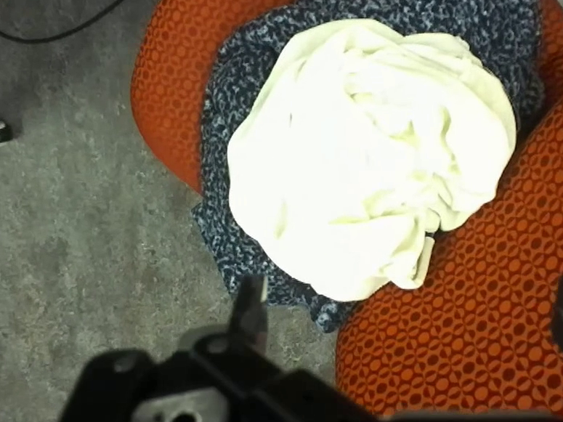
Prompt: Compare the depth of the seat located at <168, 107> and the blue cloth located at <469, 1>; which is closer to the camera?
(1) the seat
(2) the blue cloth
Response: 2

Prompt: Compare the depth of the fleece located at <338, 157> and the point at <135, 335>; which is closer to the camera?
(1) the fleece located at <338, 157>
(2) the point at <135, 335>
Response: 1

Prompt: Compare the depth of the point at <87, 112> and the point at <325, 123>; which is closer to the camera?
(1) the point at <325, 123>
(2) the point at <87, 112>
Response: 1

Prompt: Compare the depth of the point at <504, 80> and the point at <196, 75>; which is closer to the camera?
(1) the point at <196, 75>
(2) the point at <504, 80>
Response: 2

Prompt: What's the z-distance of the point at <312, 208> from the camera?
(1) 835 mm
(2) 565 mm
Response: 2

